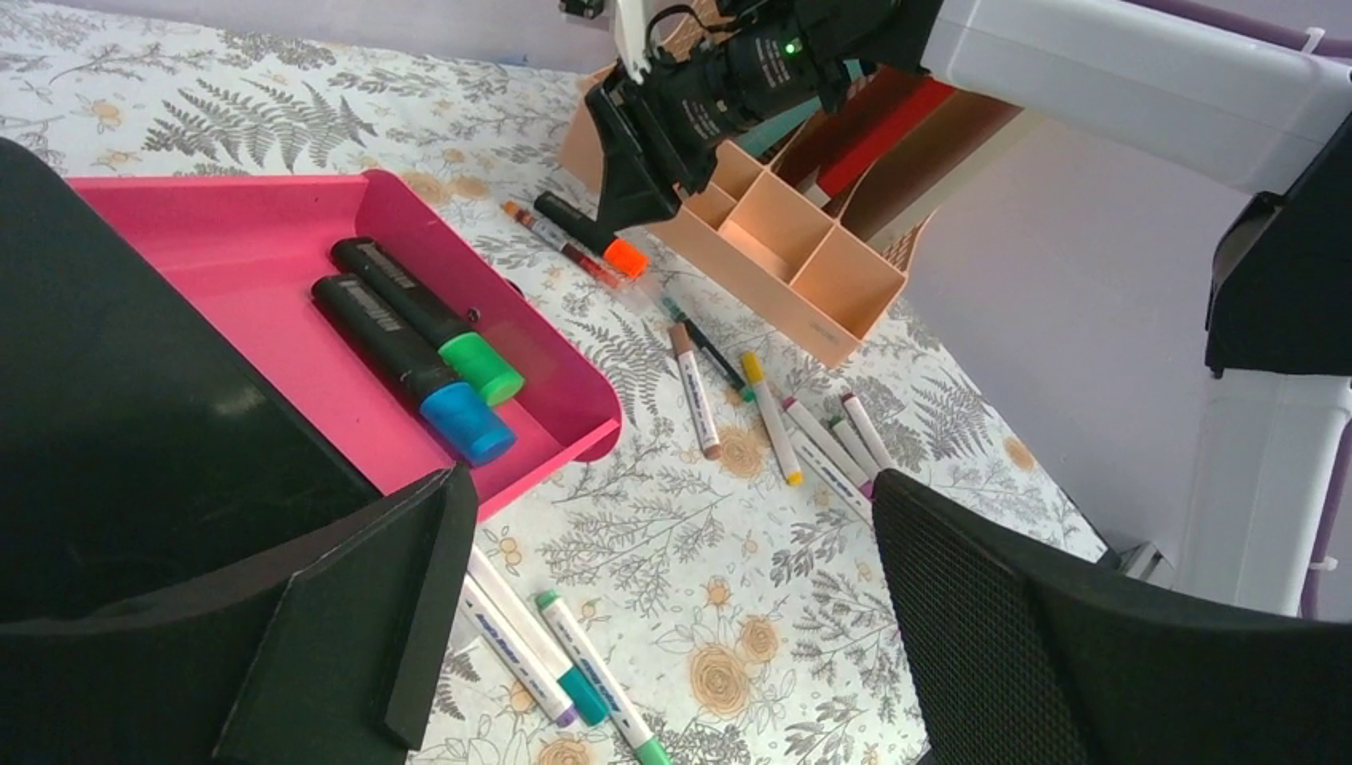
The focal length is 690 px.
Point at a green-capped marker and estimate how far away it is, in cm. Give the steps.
Pixel: (364, 258)
Edges: (344, 239), (514, 396)
Apparent size = sqrt((514 - 344)**2 + (396 - 239)**2) = 231 px
True size ~ 10.7 cm
Depth = focal length * true size / apparent size = 690 * 10.7 / 231 = 32.0 cm
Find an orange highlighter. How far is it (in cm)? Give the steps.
Pixel: (569, 219)
Edges: (539, 194), (643, 271)
Apparent size = sqrt((643 - 539)**2 + (271 - 194)**2) = 129 px
True size ~ 10.8 cm
Depth = focal length * true size / apparent size = 690 * 10.8 / 129 = 57.8 cm
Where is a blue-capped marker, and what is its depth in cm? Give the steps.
Pixel: (378, 330)
Edges: (327, 278), (498, 455)
Apparent size = sqrt((498 - 327)**2 + (455 - 278)**2) = 246 px
True size ~ 10.6 cm
Depth = focal length * true size / apparent size = 690 * 10.6 / 246 = 29.7 cm
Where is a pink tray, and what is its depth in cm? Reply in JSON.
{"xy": [236, 235], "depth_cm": 27.8}
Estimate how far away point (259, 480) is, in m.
0.17
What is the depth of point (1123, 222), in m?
0.69
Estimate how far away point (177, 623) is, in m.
0.06
